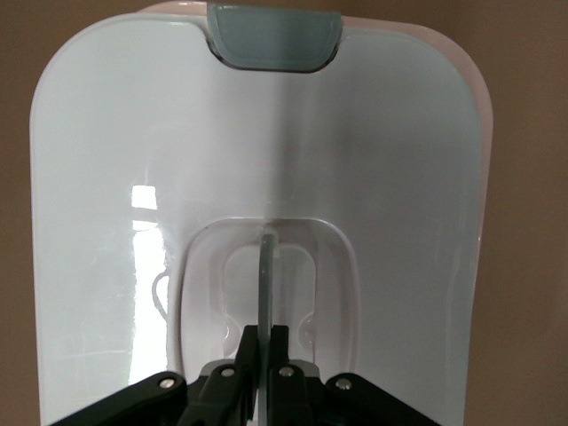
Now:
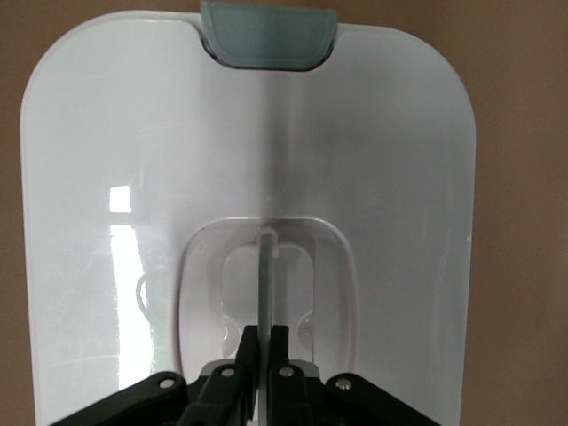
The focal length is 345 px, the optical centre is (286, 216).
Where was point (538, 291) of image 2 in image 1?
[544, 294]
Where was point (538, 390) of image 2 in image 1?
[538, 392]
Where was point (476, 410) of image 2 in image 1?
[475, 406]
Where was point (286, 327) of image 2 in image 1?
on the gripper
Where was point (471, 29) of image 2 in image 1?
[497, 32]
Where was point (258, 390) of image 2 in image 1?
on the gripper
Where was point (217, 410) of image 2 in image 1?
on the gripper
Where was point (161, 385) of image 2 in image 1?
on the gripper
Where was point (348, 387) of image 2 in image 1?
on the gripper
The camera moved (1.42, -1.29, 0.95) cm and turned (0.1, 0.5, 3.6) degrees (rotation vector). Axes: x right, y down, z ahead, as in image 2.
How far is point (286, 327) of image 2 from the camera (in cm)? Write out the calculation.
In image 1: it moves with the camera, so can't triangulate
Estimated depth ~ 15.8 cm
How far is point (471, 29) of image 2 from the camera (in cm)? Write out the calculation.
In image 1: (497, 32)
Lens distortion: small
Corrected for the turn = (497, 32) rotated by (-0.1, -0.5, -3.6) degrees = (481, 21)
Shift in x = 481 - 471 = 10 px
Pixels from centre = 481 - 286 = 195 px
Depth = (focal length * move right - pixels from centre * move ahead) / shift = (345 * 1.42 - 195 * 0.95) / 10 = (489.9 - 185.25) / 10 = 304.65 / 10 = 30.5 cm
